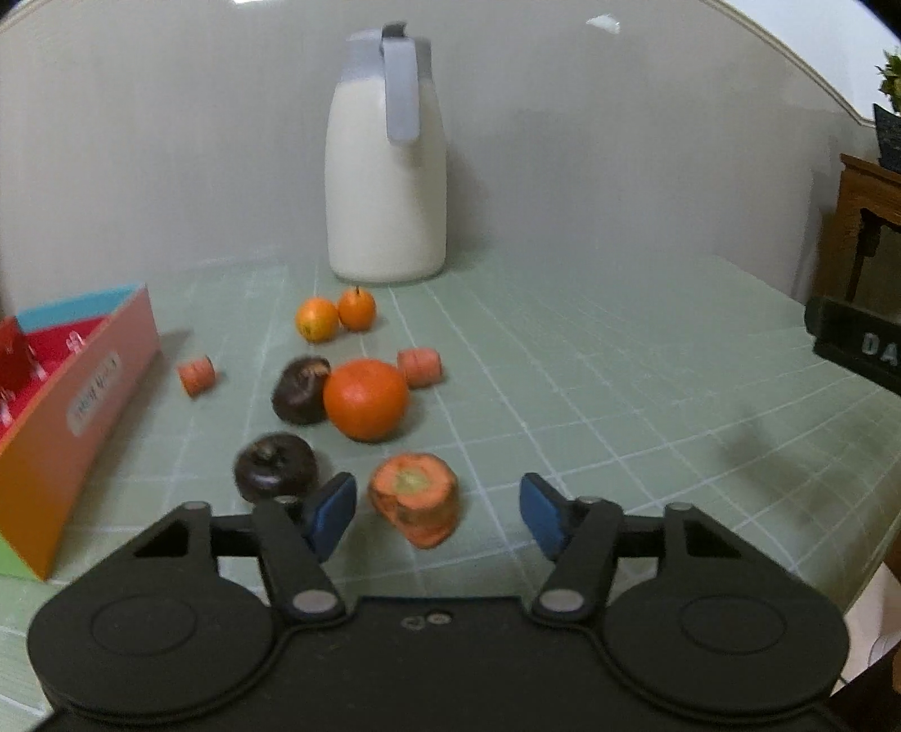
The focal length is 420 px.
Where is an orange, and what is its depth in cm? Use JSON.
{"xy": [364, 394], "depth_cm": 18.7}
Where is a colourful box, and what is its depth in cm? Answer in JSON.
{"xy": [107, 334], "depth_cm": 20.0}
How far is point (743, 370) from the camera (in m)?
0.275
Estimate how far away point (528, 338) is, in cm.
31.3
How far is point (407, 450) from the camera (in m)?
0.200
